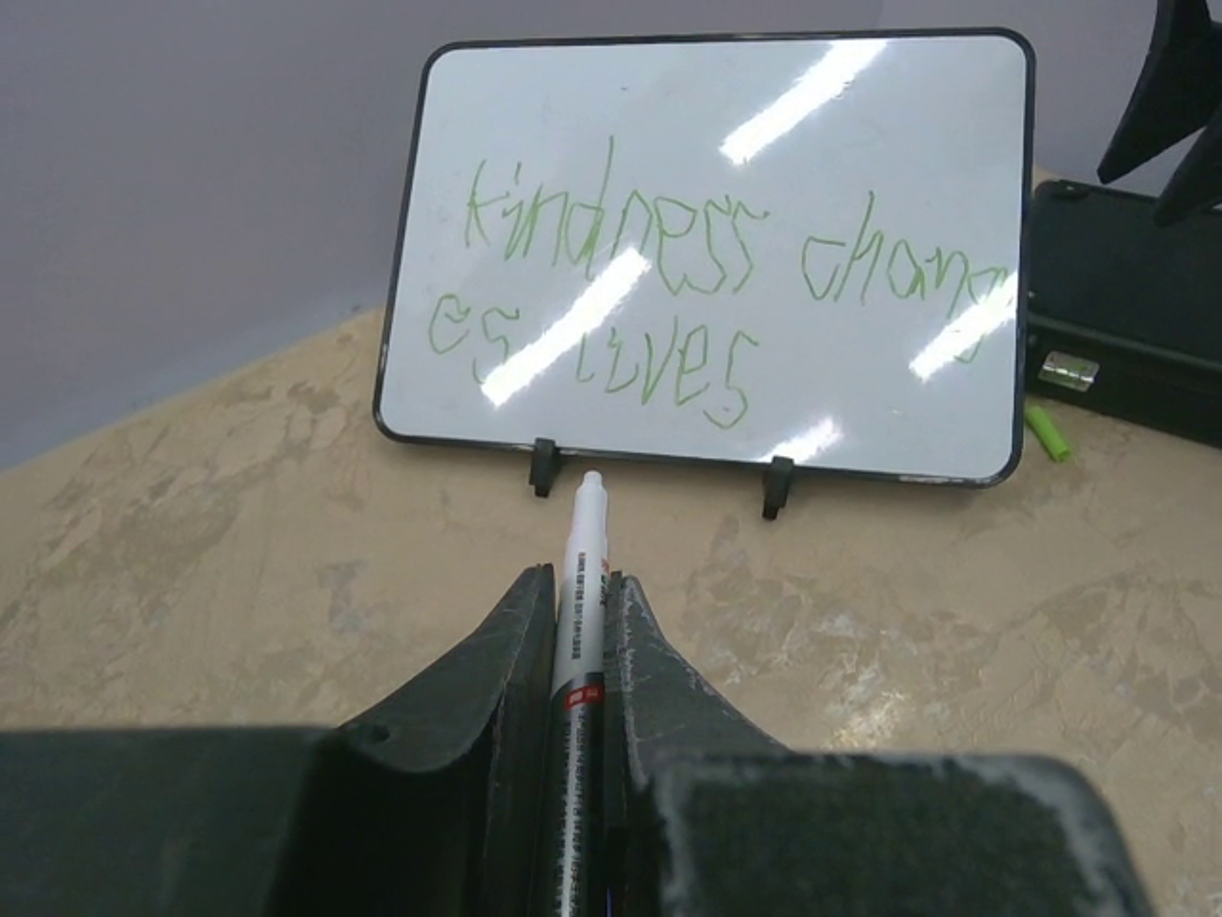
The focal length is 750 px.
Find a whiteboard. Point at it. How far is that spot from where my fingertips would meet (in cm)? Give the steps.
Where the fingertips would meet: pixel (582, 588), depth ~ 14.8 cm
Whiteboard: pixel (722, 249), depth ~ 48.4 cm
Ahead = object depth - fingertip depth = 48.4 - 14.8 = 33.6 cm
Right of the fingertips ~ 7.3 cm
Down from the fingertips ~ -16.4 cm
Distance = sqrt(ahead**2 + right**2 + down**2) = sqrt(33.6**2 + 7.3**2 + (-16.4)**2) = 38.1 cm
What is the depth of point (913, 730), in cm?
37.9
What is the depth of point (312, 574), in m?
0.465
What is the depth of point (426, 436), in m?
0.504
